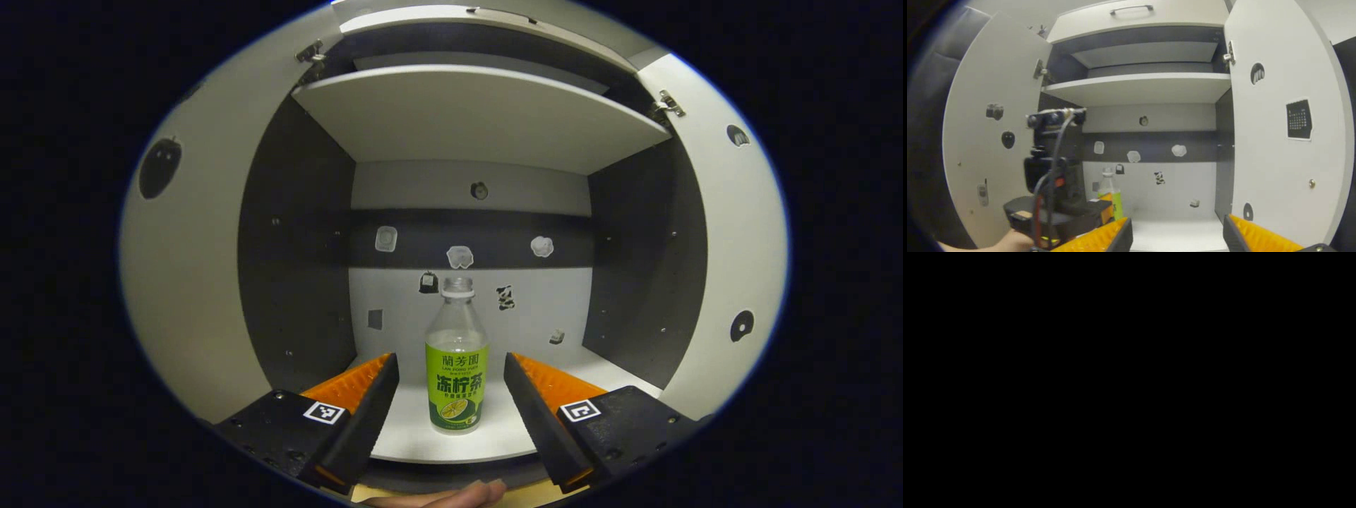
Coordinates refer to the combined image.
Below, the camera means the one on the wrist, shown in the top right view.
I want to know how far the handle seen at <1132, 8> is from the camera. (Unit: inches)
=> I'd say 16.0in.
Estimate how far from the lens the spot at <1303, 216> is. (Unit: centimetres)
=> That's 8.8cm.
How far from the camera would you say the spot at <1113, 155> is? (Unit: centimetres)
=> About 67.8cm from the camera.
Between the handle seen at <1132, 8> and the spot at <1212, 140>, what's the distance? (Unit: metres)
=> Estimated: 0.551m.
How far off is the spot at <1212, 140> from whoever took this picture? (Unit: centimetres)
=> The camera is 59.0cm from the spot at <1212, 140>.
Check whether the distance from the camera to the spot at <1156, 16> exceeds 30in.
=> No.
